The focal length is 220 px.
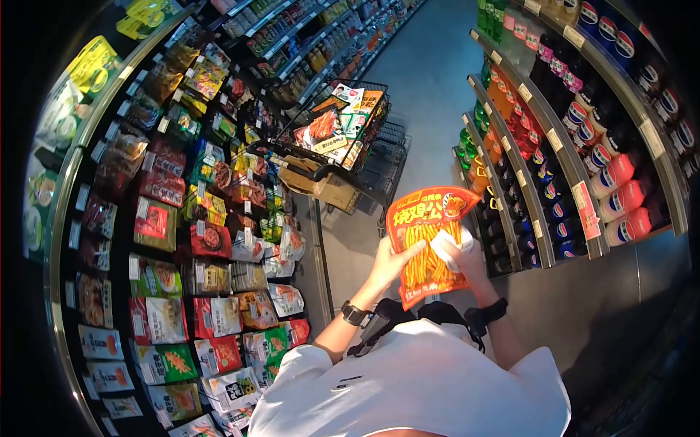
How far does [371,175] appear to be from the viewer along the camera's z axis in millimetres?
1407

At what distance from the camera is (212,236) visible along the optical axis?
86.3cm

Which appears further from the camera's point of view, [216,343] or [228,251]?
[228,251]

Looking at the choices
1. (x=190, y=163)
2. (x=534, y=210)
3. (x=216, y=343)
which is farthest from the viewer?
(x=190, y=163)

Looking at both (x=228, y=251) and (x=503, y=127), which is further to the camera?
(x=228, y=251)

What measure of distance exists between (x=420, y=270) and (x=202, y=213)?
1.02 m

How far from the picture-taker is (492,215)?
3.719 feet

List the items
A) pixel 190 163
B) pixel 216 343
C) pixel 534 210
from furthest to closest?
pixel 190 163, pixel 216 343, pixel 534 210

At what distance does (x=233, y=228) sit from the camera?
1115mm

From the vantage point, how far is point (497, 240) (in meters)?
1.10

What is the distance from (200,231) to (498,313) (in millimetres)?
1030

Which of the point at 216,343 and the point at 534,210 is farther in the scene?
the point at 216,343

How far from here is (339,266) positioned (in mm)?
1740

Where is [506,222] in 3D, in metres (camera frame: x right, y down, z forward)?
(0.708, -0.008, 0.974)

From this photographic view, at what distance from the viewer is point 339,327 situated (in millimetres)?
407

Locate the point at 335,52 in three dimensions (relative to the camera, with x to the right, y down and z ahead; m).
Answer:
(-0.284, -1.609, 1.637)

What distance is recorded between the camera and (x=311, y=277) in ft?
5.03

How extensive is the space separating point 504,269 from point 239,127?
2.00m

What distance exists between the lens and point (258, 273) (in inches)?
45.64

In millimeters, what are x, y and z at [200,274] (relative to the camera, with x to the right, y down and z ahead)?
(-650, 199, 692)

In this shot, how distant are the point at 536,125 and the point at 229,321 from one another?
144.2 centimetres

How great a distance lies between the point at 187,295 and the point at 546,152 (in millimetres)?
1577

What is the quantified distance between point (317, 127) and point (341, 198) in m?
0.36
